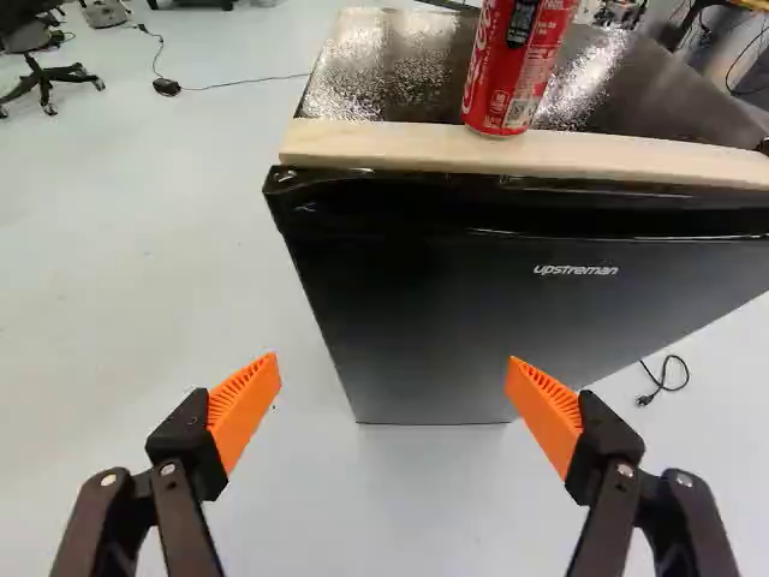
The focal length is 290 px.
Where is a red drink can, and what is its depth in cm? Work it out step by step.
Location: (518, 71)
Endpoints: (473, 54), (550, 71)
Span in the image = √((550 − 473)² + (71 − 54)²) = 79 px
Real span ≈ 5.3 cm
Depth = focal length × real span / span in the image = 290 × 5.3 / 79 = 19.5 cm
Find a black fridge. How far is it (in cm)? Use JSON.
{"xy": [421, 313], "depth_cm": 31.2}
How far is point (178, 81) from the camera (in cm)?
196.3
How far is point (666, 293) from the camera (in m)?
0.281
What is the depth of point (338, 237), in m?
0.220
